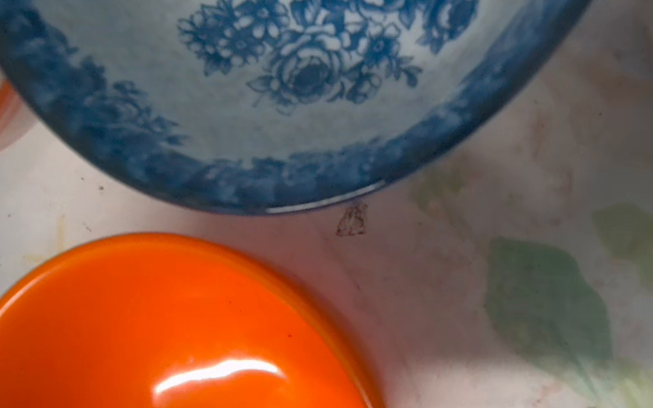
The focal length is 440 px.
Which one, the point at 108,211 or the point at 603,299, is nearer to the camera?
the point at 603,299

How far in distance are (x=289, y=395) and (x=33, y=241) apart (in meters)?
0.13

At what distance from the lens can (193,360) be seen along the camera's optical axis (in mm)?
116

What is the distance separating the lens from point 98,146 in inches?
3.35

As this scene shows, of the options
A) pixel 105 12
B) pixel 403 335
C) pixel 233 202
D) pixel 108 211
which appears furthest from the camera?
pixel 108 211

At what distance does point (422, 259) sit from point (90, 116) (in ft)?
0.31

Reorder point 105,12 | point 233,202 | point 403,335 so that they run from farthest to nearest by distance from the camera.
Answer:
point 403,335 → point 105,12 → point 233,202

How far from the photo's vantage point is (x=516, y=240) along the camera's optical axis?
0.13 meters

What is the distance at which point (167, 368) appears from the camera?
0.382 feet

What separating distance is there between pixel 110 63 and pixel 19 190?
0.384 ft

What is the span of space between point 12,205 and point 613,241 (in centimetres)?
21.5

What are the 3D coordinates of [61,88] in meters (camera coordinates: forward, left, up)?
(0.090, 0.048, 0.019)

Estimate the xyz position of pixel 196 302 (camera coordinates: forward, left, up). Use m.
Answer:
(0.108, 0.029, -0.022)

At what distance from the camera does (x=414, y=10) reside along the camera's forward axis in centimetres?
10.4

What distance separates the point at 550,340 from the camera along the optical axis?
124mm

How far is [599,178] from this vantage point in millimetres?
119

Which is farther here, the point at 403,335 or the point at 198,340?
the point at 403,335

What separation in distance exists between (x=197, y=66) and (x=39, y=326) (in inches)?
2.50

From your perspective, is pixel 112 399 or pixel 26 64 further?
pixel 112 399

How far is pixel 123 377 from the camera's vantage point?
115 millimetres

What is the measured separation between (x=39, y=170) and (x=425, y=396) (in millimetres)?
162

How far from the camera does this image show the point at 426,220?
135mm

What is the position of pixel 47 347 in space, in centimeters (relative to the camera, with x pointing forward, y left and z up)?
(10.7, 6.1, -3.0)
